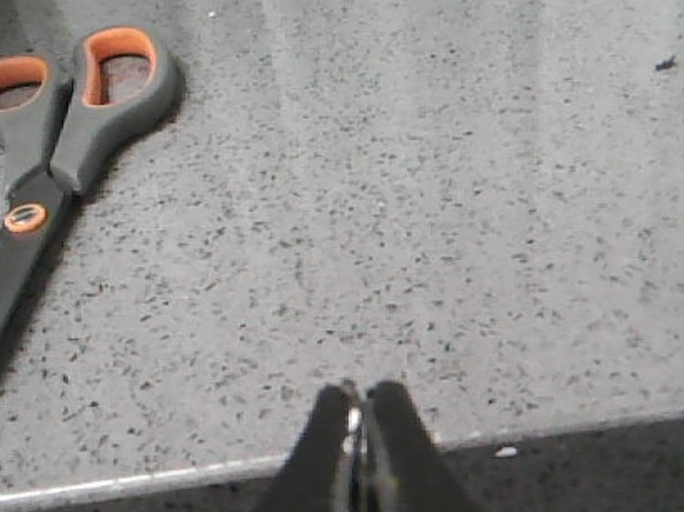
- depth of point (x=396, y=404)
Reply in plain English.
- The depth is 10.7 cm.
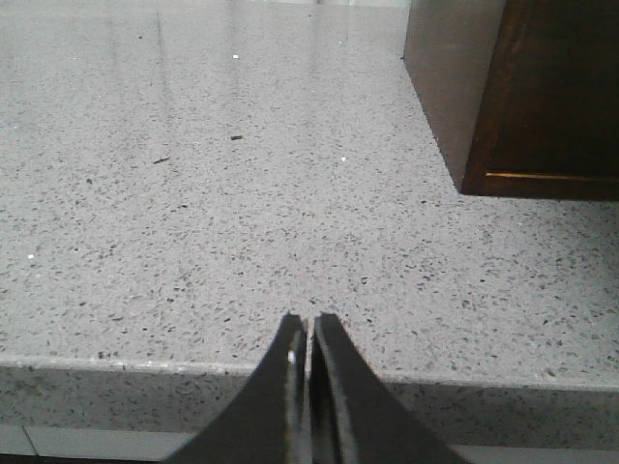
- depth of point (x=304, y=403)
Reply in plain English.
- The depth is 8.7 cm.
